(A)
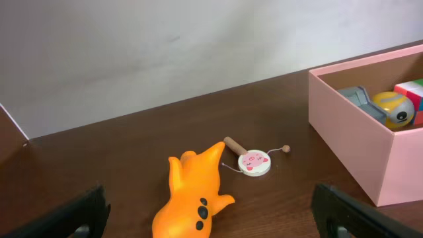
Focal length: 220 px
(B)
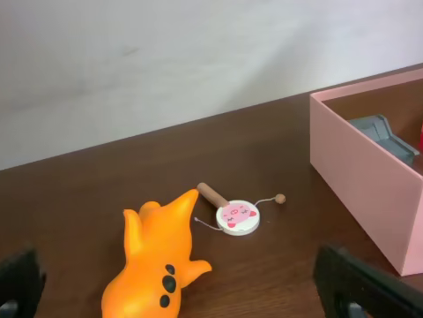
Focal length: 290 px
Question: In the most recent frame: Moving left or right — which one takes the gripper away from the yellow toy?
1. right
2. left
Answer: 1.

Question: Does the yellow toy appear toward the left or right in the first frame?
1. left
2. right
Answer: 2.

